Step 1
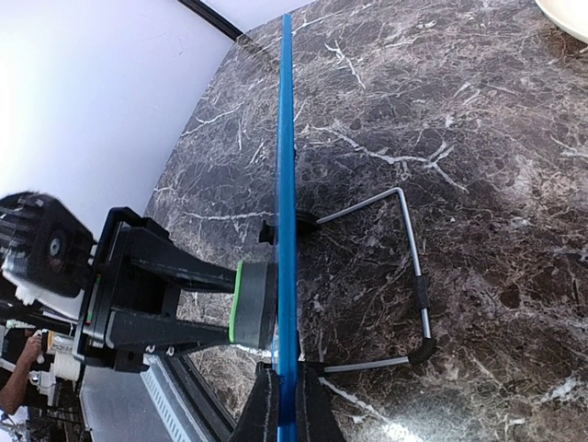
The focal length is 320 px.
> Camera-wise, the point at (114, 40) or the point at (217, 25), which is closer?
The point at (114, 40).
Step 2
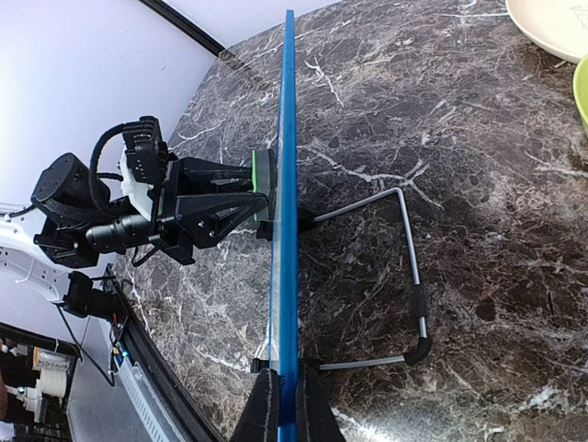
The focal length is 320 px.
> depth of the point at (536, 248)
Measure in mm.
~179 millimeters.
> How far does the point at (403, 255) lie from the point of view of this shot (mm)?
~255 millimeters.
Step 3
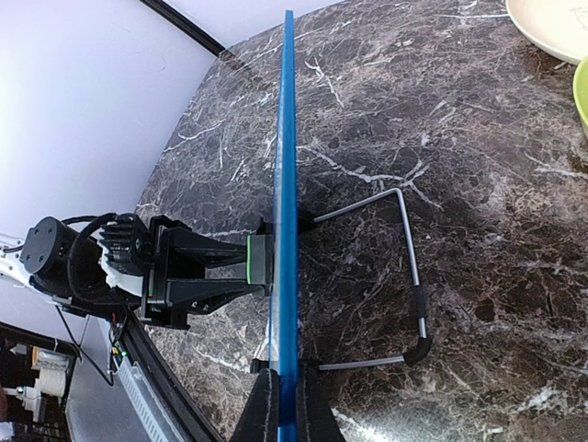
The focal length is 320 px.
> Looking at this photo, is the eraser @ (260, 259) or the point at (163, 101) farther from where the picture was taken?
The point at (163, 101).
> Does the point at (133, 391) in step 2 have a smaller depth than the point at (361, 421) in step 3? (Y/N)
N.
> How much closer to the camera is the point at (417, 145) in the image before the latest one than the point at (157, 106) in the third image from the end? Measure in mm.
512 millimeters.
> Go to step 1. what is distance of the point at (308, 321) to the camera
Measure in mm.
~297 millimeters.
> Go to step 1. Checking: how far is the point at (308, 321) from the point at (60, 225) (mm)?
~240 millimeters.
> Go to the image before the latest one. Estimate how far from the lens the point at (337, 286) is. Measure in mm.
~288 millimeters.
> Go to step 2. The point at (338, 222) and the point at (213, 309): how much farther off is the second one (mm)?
~85 millimeters.
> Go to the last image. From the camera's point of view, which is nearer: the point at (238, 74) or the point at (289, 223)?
The point at (289, 223).
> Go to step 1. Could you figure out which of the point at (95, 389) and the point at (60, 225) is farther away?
The point at (95, 389).
